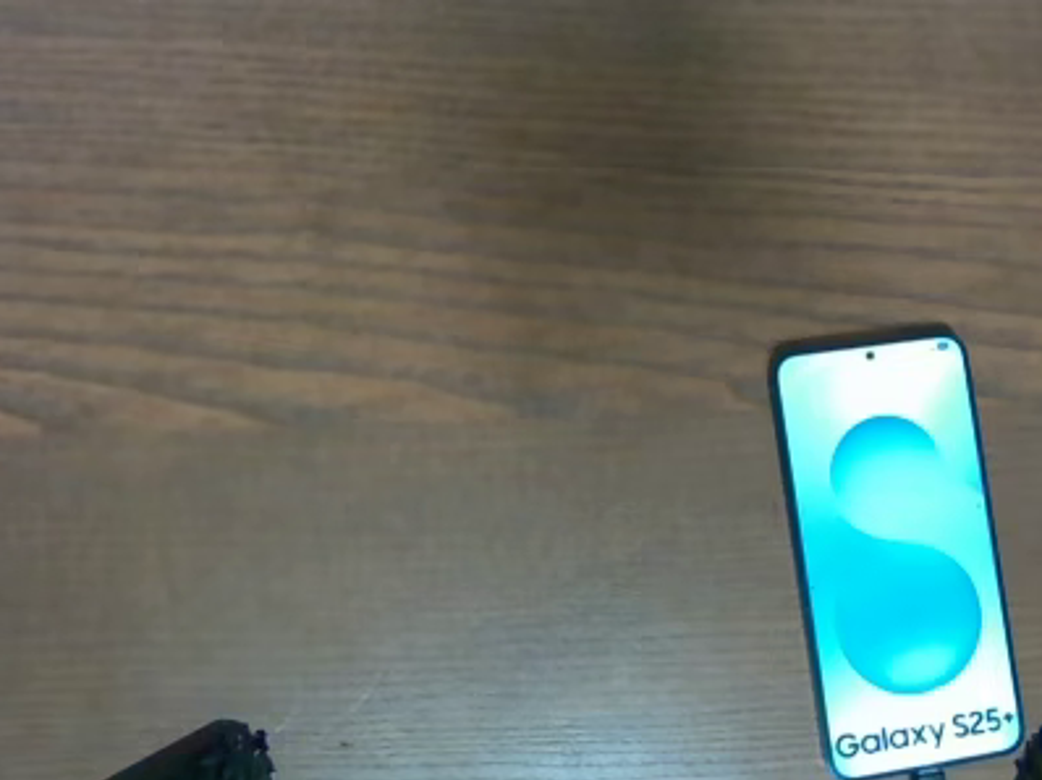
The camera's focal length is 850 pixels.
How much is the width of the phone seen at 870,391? approx. 7.4 cm
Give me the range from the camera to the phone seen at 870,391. approx. 31.3 cm
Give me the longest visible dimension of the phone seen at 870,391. approx. 16.1 cm
